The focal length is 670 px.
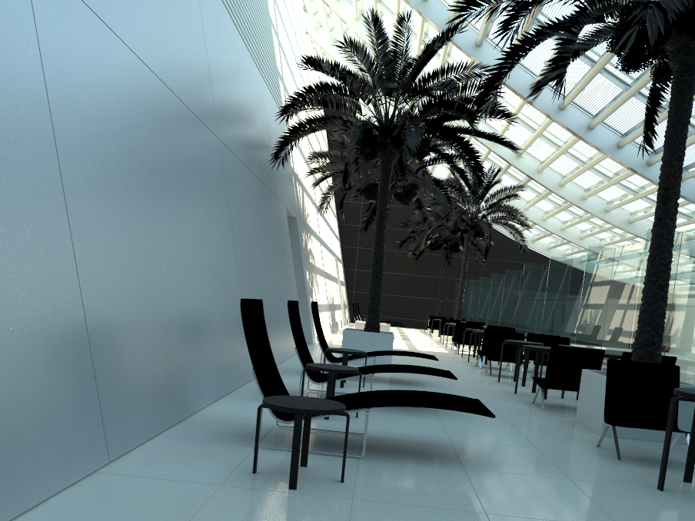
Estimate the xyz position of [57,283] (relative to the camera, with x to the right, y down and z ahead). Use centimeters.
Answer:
(-173, 14, 404)

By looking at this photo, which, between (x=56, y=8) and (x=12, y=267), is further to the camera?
(x=56, y=8)

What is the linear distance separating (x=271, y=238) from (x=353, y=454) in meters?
8.09

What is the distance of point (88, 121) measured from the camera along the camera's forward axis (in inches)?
197

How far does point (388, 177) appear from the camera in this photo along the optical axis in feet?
45.1

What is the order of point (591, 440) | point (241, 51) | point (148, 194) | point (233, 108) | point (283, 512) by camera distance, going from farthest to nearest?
1. point (241, 51)
2. point (233, 108)
3. point (591, 440)
4. point (148, 194)
5. point (283, 512)

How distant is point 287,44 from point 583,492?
19684 mm

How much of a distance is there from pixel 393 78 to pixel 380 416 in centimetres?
807

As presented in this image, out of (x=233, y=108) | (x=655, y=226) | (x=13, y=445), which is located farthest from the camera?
(x=233, y=108)

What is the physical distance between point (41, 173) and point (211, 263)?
12.6 ft

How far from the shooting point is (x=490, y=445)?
6044 millimetres

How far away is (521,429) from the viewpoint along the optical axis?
705cm

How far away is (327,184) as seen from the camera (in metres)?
33.2

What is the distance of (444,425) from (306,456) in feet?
8.70

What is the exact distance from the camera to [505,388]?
11045mm

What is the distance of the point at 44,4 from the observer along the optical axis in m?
4.65

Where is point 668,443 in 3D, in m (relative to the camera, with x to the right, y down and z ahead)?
(2.42, 1.36, 4.89)

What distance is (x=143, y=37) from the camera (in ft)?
22.1

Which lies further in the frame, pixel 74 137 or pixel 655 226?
pixel 655 226

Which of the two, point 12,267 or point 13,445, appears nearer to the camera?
point 13,445

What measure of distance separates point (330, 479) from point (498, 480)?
50.9 inches

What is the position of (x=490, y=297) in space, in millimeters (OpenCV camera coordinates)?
(5124, 1313, 24130)

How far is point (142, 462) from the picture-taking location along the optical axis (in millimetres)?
4363
